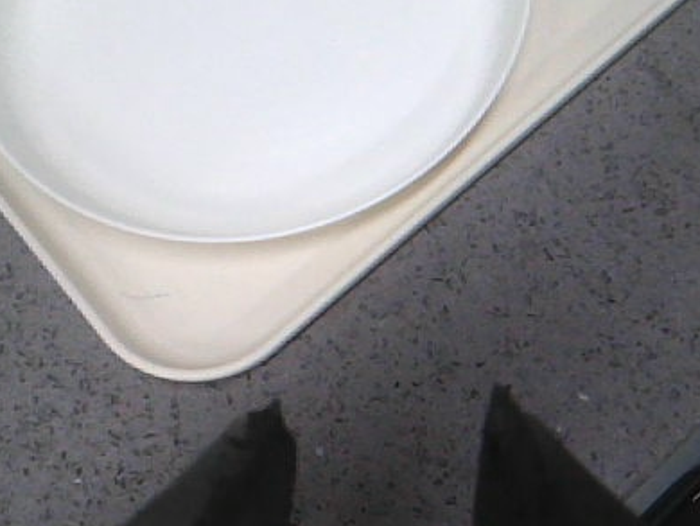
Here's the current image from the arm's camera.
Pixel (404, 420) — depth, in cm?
25.0
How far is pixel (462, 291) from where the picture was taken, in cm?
26.2
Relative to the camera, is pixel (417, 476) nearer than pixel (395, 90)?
yes
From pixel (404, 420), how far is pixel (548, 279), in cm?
6.0
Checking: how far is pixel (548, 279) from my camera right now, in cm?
26.0
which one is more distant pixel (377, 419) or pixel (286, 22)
pixel (286, 22)
